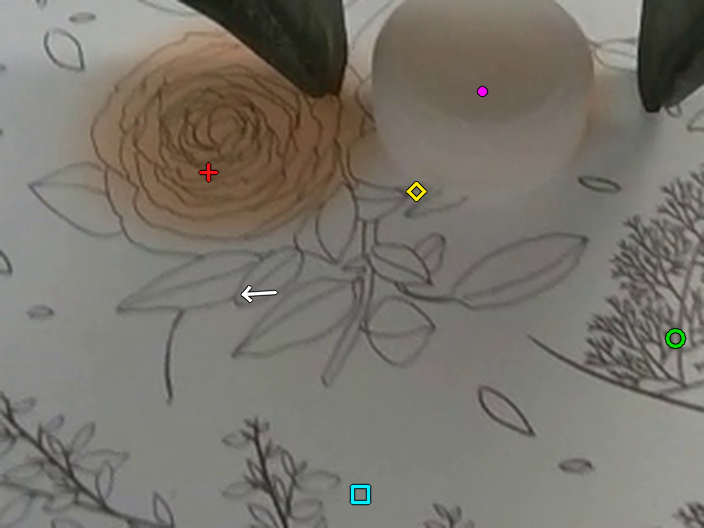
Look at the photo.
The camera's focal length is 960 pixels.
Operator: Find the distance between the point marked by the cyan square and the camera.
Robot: 12.0 cm
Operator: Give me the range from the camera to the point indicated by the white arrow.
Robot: 13.4 cm
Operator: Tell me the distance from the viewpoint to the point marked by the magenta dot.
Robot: 13.2 cm
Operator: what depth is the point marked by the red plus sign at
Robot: 14.3 cm
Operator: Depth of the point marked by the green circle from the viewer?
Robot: 12.6 cm
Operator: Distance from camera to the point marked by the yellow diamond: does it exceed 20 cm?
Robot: nope
